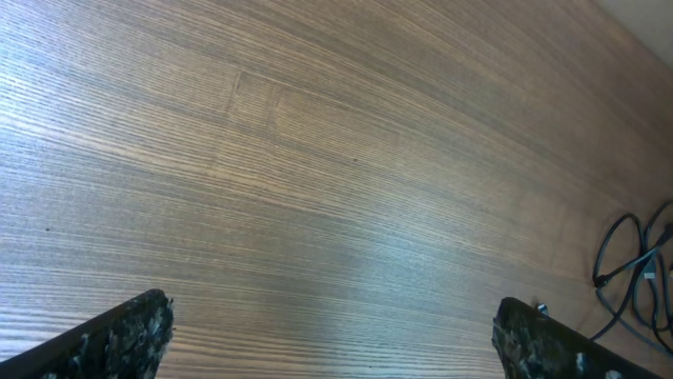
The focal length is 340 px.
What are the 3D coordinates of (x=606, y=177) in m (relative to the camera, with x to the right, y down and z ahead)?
(0.419, -0.020, 0.525)

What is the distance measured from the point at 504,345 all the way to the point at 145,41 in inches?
11.83

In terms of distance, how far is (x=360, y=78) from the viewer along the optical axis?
0.338 meters

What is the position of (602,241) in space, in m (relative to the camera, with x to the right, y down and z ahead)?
(0.420, 0.081, 0.534)

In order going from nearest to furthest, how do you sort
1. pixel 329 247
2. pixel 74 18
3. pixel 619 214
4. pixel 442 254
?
pixel 74 18 < pixel 329 247 < pixel 442 254 < pixel 619 214

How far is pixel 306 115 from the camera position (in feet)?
1.043

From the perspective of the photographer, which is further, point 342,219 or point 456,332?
point 456,332

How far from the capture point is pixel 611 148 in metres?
0.525

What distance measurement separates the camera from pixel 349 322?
1.163 feet

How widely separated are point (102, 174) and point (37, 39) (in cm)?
9.9

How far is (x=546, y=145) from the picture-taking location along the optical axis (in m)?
0.461

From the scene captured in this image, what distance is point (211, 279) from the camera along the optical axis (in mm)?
294

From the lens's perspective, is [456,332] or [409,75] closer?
[409,75]

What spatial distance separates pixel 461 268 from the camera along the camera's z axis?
0.413 meters

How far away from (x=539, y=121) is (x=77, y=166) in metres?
0.511

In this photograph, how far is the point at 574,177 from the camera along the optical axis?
1.616 ft

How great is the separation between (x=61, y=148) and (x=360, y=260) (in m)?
0.269

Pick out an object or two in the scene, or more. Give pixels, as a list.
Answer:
- cables [617, 262]
